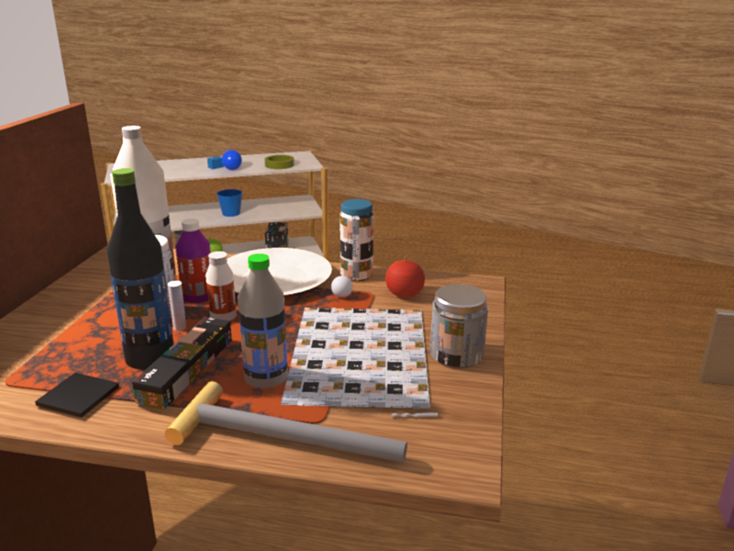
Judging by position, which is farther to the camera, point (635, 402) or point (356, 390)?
point (635, 402)

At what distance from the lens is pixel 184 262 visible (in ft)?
3.953

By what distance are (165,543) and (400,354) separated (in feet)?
3.931

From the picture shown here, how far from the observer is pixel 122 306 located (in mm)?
993

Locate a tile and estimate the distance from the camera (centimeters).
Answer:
(77, 394), 96.1 centimeters

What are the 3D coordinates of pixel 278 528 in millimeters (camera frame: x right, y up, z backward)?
(-255, -728, -1948)

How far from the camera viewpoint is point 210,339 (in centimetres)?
104.4

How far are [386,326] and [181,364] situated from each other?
0.356m

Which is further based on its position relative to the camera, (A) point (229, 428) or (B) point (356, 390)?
(B) point (356, 390)

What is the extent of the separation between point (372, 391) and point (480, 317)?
0.197m

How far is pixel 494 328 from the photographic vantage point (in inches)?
45.87

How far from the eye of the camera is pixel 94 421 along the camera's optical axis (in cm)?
92.2

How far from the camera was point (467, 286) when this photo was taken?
1.061 meters

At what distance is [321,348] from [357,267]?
264 millimetres

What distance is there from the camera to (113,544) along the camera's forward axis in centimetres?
165.9

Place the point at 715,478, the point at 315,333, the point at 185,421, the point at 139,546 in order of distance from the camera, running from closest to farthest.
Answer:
the point at 185,421
the point at 315,333
the point at 139,546
the point at 715,478

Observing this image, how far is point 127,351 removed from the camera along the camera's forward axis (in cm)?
102.9

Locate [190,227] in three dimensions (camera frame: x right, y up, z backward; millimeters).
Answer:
(-311, 85, -1193)

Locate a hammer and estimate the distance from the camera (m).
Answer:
[277, 428], 0.873 m

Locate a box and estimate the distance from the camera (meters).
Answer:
(182, 363), 0.981 meters
